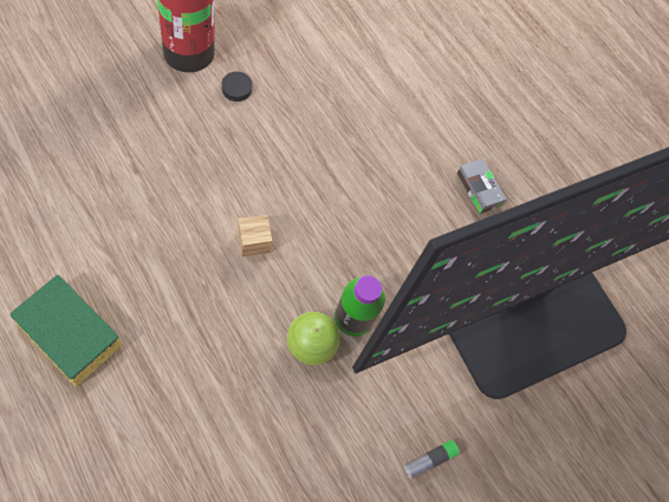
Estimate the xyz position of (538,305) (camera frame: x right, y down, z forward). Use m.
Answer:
(0.262, 0.069, 0.970)

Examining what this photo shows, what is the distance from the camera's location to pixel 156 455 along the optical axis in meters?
0.84

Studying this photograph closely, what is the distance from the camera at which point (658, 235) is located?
86.2 centimetres

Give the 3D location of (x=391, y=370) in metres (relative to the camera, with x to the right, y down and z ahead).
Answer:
(0.070, 0.146, 0.918)

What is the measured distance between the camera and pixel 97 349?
839 mm

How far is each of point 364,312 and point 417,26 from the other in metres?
0.52

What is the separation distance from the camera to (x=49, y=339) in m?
0.83

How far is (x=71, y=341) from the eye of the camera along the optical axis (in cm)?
83.8

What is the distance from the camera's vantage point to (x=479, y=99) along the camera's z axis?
1105 mm

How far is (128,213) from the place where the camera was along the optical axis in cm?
95.3

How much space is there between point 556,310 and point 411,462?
28.0 centimetres

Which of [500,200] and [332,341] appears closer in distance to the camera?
[332,341]

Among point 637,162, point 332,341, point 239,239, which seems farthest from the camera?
point 239,239

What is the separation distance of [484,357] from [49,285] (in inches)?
21.12

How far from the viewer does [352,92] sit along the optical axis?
3.542 ft

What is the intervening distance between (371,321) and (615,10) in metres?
0.71

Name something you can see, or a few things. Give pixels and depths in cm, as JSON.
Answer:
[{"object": "bottle", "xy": [359, 306], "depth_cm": 85.4}, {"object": "box", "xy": [481, 186], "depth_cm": 101.8}, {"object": "cap", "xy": [236, 86], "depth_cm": 104.1}, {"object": "battery", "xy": [432, 460], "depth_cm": 86.3}]
